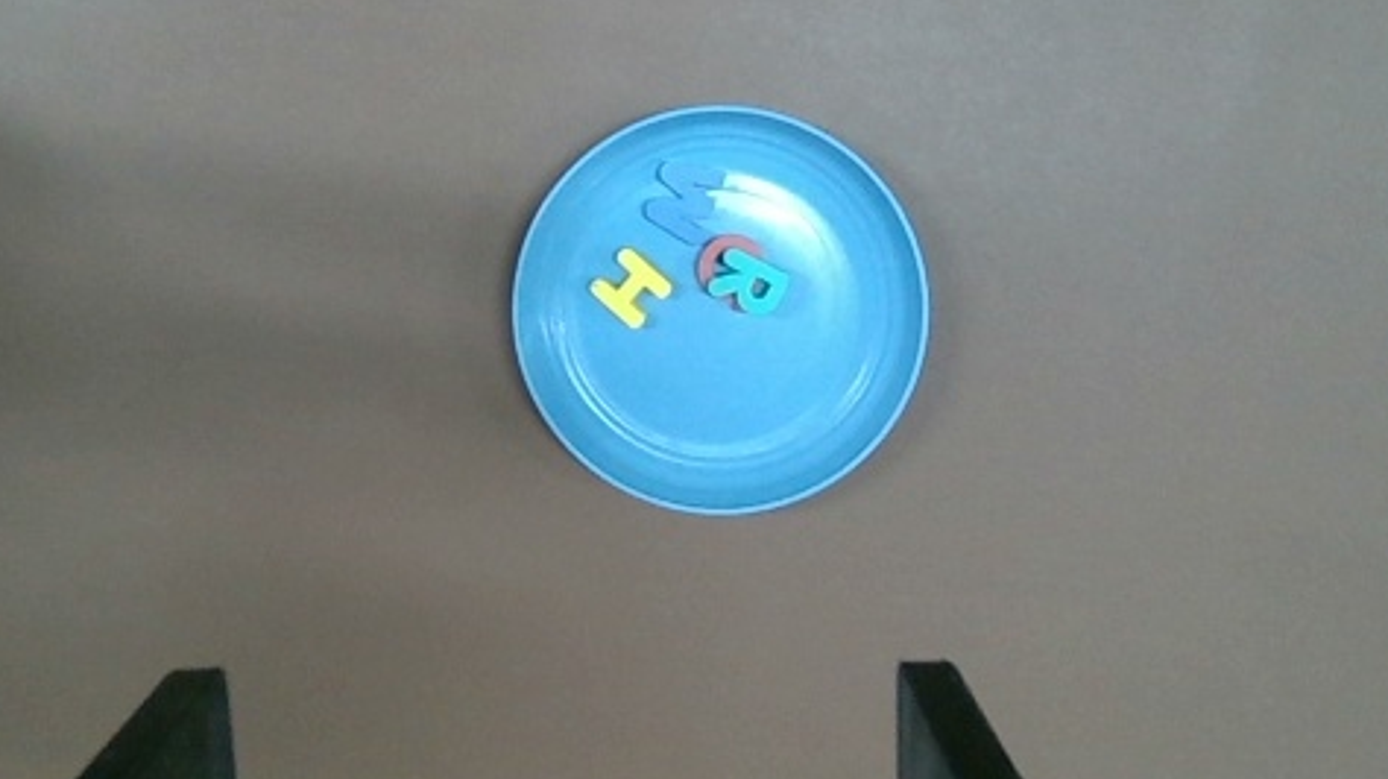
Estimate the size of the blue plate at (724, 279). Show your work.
True span ≈ 19.7 cm
Edges: (513, 310), (926, 310)
Apparent span = 926 - 513 = 413 px
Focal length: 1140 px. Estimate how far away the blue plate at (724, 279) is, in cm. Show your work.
Distance from the camera = focal length · true span / apparent span = 1140 · 19.7 / 413 = 54.4 cm
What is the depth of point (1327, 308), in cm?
54.3
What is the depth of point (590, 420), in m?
0.562
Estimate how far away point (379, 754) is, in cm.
60.5
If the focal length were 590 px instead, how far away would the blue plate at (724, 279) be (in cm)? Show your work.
Distance from the camera = focal length · true span / apparent span = 590 · 19.7 / 413 = 28.1 cm
